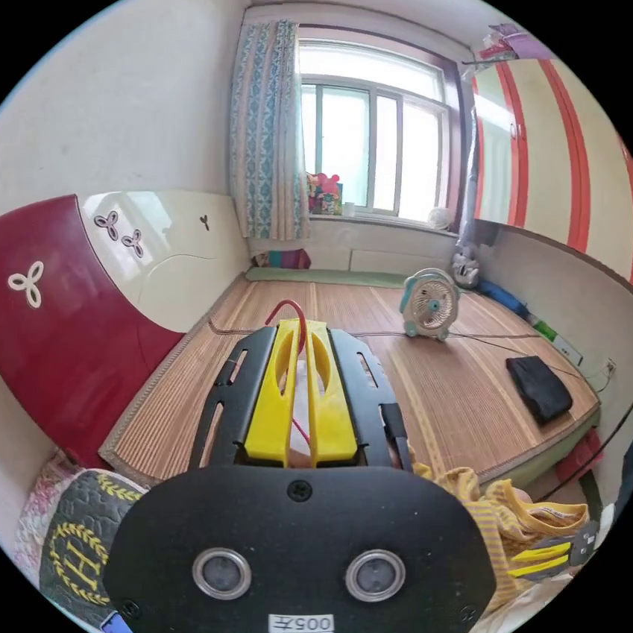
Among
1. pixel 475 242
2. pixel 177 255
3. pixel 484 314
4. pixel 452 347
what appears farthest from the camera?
pixel 475 242

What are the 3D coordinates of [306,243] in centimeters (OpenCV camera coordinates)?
(-9.4, -74.9, 208.7)

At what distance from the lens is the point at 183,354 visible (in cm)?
79.1

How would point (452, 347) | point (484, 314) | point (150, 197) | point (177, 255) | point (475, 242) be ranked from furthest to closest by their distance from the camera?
point (475, 242), point (484, 314), point (452, 347), point (177, 255), point (150, 197)

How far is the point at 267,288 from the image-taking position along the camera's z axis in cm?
168.0

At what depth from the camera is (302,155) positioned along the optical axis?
1.681 meters

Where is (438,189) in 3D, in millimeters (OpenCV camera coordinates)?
(1568, -1647, 2181)

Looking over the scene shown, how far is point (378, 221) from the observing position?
202.9 centimetres

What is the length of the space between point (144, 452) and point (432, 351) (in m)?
1.297

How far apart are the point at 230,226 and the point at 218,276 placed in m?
0.597

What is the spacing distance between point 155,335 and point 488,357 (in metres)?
1.644

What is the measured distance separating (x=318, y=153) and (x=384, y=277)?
156.0cm

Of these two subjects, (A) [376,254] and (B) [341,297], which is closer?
(B) [341,297]

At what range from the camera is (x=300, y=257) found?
2.145m

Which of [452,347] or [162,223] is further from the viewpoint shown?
[452,347]

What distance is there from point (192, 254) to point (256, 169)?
4.023 ft

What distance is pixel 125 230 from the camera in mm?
529

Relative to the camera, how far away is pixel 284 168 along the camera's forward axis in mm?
1653

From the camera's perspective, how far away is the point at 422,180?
215.0 centimetres

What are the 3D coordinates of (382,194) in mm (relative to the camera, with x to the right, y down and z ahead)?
(784, -1437, 2207)

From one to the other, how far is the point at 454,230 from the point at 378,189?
1.017 metres

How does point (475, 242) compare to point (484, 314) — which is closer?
point (484, 314)

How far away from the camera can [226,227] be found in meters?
1.518
